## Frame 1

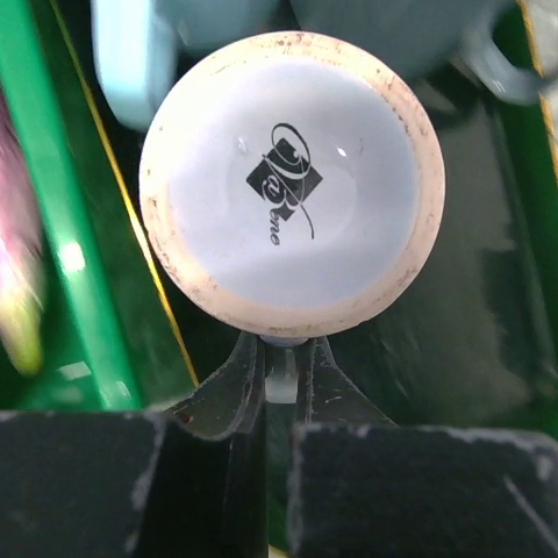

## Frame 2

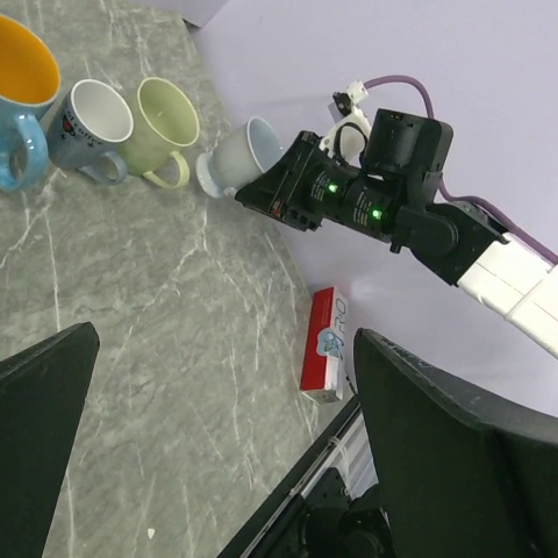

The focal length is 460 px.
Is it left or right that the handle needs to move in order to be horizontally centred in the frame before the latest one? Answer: Left
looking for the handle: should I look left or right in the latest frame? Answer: Left
